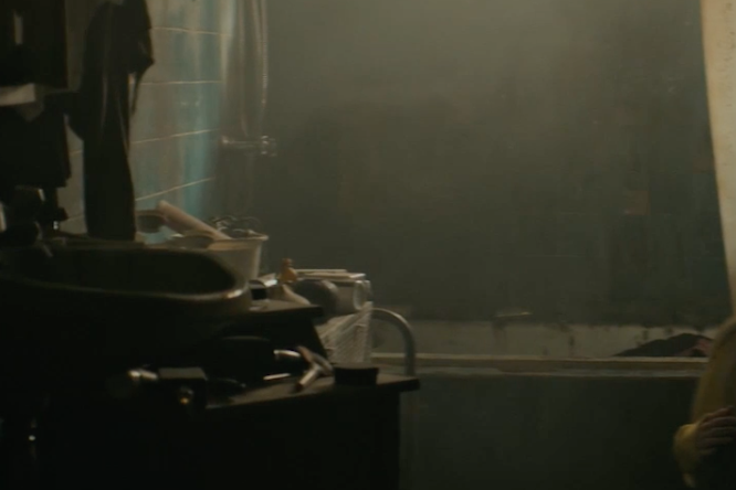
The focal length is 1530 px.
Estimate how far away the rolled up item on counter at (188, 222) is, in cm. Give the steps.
Edges: (158, 202), (226, 240)
Real size ≈ 15.8 cm
Size in pixels = √((226 − 158)² + (240 − 202)²) = 78 px
Depth = focal length × real size / size in pixels = 1530 × 15.8 / 78 = 309.9 cm
